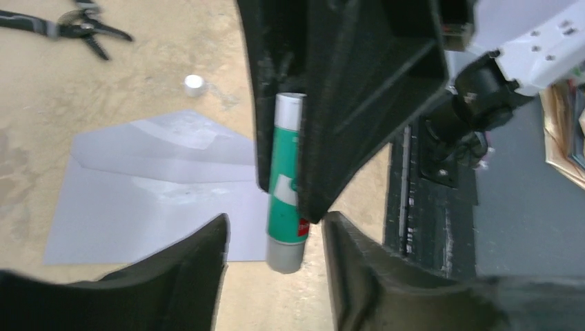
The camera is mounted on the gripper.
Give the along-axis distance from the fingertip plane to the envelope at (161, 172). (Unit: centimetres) 13.2cm.
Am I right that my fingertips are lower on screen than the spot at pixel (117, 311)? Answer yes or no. No.
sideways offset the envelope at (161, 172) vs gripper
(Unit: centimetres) Left 14.0cm.
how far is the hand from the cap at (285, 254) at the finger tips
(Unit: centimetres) 2.7cm.
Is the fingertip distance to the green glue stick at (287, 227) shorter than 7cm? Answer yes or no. Yes.
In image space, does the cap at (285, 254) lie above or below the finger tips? Below.
